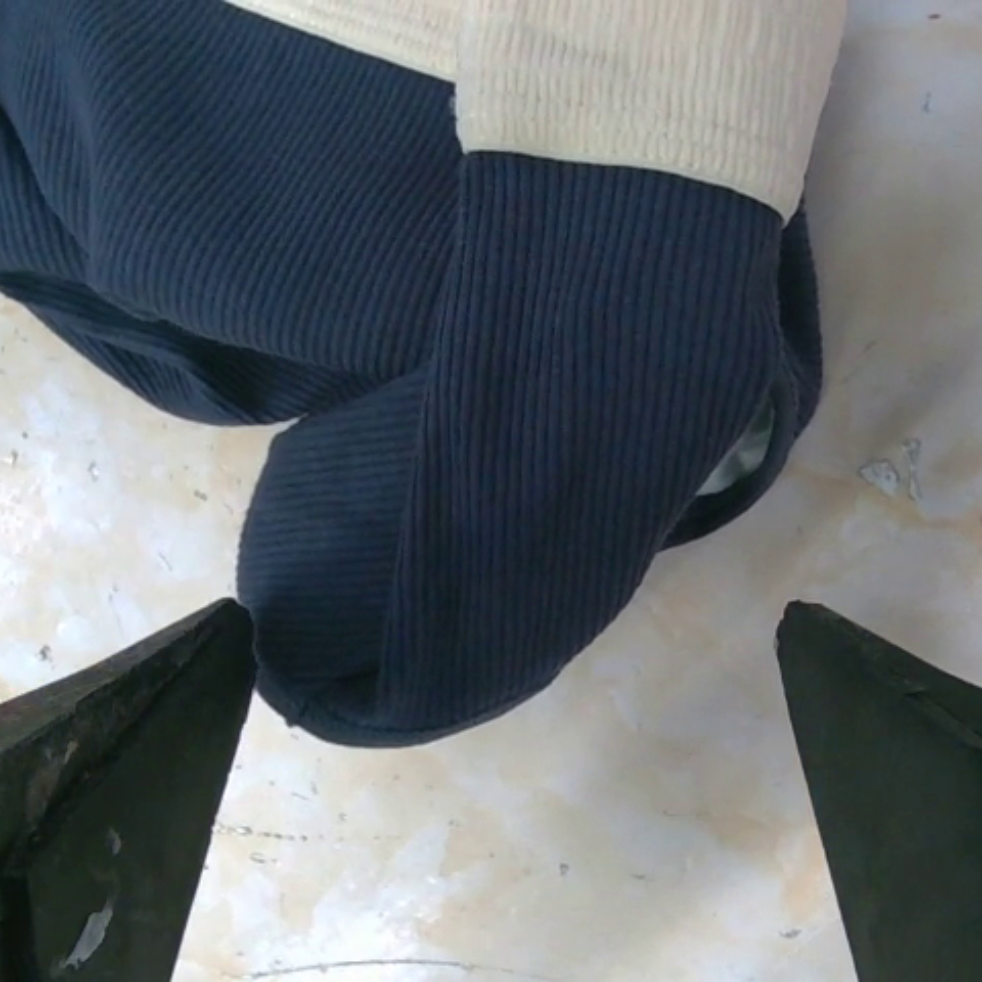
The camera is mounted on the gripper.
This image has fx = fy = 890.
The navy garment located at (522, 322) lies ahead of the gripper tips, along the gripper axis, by 20 millimeters.
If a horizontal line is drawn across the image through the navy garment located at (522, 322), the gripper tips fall below it.
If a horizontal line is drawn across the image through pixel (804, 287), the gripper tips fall below it.
